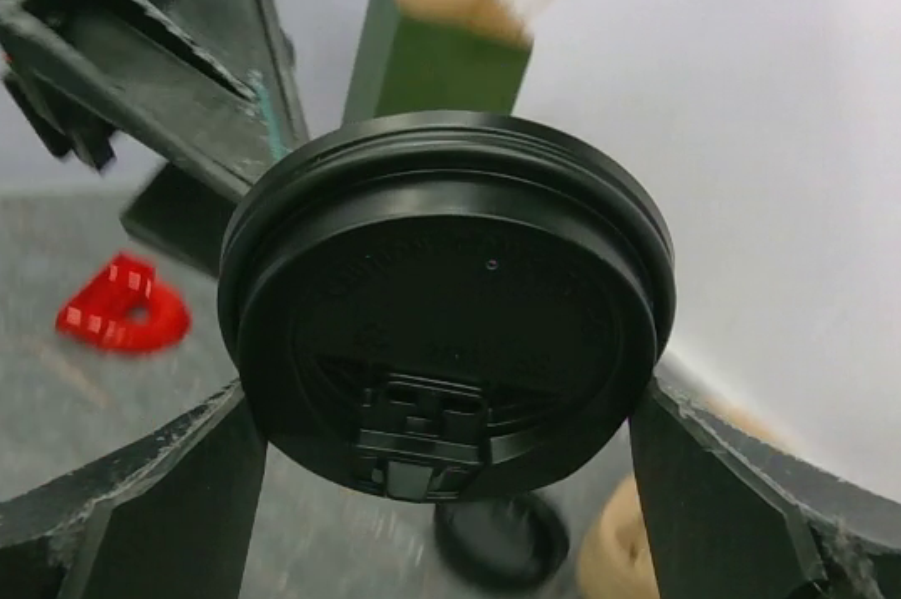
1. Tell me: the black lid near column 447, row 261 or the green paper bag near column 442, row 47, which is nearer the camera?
The black lid is the nearer one.
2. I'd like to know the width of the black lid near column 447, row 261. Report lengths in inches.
3 in
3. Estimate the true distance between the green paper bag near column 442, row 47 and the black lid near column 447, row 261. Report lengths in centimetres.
Roughly 47 cm in a straight line.
